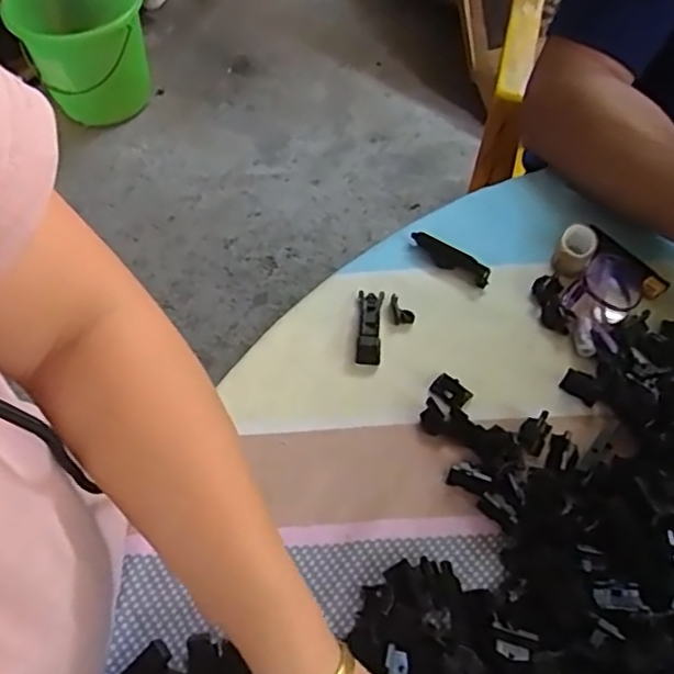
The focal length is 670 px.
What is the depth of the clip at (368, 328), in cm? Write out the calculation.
Edges: (371, 292), (367, 365)
Physical size ≈ 5.6 cm
Apparent size = √((371 - 367)² + (365 - 292)²) = 73 px
Depth = focal length × physical size / apparent size = 670 × 5.6 / 73 = 51.4 cm
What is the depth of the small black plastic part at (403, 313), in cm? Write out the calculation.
Edges: (390, 297), (414, 322)
Physical size ≈ 2.7 cm
Apparent size = √((414 - 390)² + (322 - 297)²) = 35 px
Depth = focal length × physical size / apparent size = 670 × 2.7 / 35 = 51.7 cm
